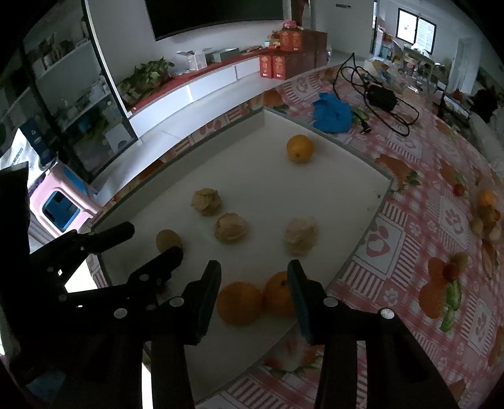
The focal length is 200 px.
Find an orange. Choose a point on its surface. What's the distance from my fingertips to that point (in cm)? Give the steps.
Where the fingertips would meet: at (255, 268), depth: about 12.9 cm
Orange: at (300, 145), depth: about 20.9 cm
Forward = object depth - fingertip depth = 20.9 - 12.9 = 8.0 cm
Right of the fingertips: about 5.2 cm
Down from the fingertips: about -11.6 cm
Distance = sqrt(forward^2 + right^2 + down^2) = sqrt(8.0^2 + 5.2^2 + (-11.6)^2) = 15.0 cm
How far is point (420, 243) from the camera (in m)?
0.16
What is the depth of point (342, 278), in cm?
15.8
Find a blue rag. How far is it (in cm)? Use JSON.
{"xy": [333, 114], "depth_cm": 28.1}
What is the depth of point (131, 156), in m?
1.16
